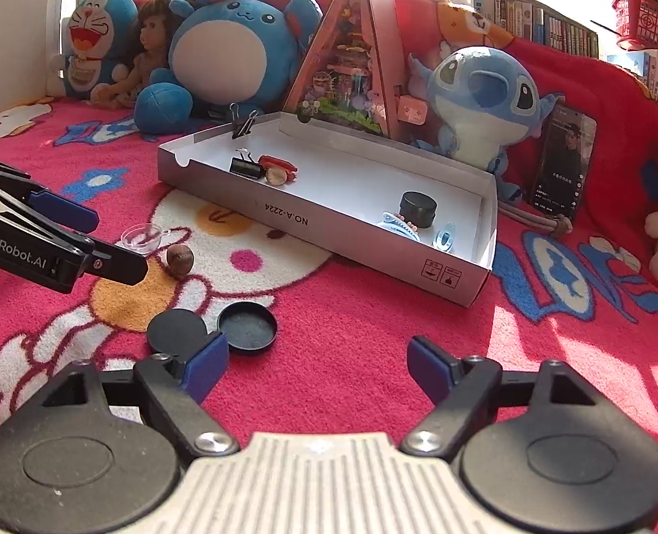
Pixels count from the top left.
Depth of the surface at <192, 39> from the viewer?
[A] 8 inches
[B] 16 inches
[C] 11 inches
B

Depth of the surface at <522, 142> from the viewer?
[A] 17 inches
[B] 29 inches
A

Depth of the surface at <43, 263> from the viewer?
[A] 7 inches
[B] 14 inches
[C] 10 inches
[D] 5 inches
D

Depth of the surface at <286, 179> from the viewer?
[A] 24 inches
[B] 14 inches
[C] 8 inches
B

